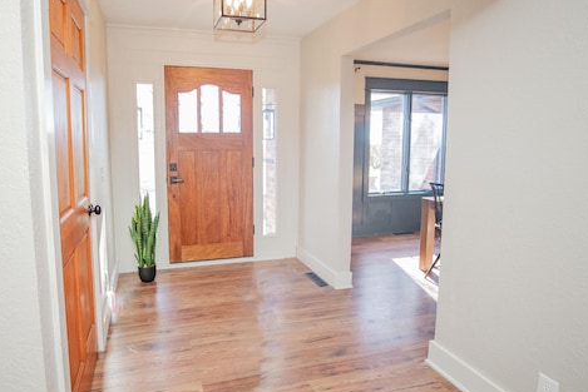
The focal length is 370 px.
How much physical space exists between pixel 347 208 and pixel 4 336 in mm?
2770

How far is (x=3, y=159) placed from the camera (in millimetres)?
935

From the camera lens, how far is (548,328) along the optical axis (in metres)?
1.73

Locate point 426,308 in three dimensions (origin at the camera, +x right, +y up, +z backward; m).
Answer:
(1.04, -0.89, -3.14)

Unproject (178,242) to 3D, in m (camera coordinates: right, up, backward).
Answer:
(-1.20, -0.48, -3.76)

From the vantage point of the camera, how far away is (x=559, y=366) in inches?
66.8

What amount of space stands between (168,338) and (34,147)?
182 centimetres

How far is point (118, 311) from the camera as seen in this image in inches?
109

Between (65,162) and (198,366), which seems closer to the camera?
(65,162)

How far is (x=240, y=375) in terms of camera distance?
2.13m

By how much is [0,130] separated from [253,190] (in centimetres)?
310

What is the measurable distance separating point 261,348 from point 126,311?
1.15 meters

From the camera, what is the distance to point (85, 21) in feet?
6.66

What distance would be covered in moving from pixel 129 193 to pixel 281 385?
2385 mm

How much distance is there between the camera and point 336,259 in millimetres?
3473

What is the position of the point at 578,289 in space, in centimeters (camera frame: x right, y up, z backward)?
(110, -36, -161)

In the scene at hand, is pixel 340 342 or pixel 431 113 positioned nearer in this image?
pixel 340 342

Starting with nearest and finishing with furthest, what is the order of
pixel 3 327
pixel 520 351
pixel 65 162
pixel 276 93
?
pixel 3 327, pixel 65 162, pixel 520 351, pixel 276 93

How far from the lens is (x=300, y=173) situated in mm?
4130

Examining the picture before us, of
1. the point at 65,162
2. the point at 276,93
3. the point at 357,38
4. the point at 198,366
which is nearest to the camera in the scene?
the point at 65,162

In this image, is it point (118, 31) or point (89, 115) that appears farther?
point (118, 31)

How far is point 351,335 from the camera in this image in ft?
8.73

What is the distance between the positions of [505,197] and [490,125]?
0.35 m
